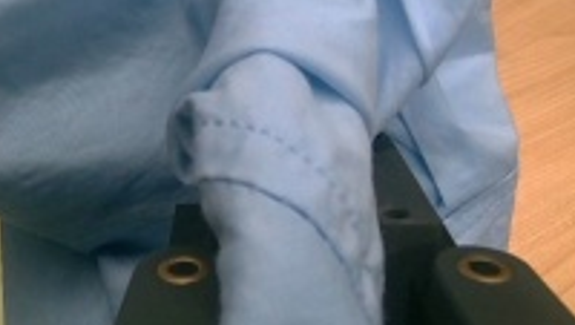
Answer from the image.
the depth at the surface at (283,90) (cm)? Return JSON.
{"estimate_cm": 7.9}
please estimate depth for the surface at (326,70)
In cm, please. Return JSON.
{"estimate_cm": 8.3}
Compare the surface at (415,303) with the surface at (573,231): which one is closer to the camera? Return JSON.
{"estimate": "surface at (415,303)"}
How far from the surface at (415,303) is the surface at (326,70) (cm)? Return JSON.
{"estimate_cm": 3.2}
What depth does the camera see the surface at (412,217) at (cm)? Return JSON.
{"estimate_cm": 8.9}
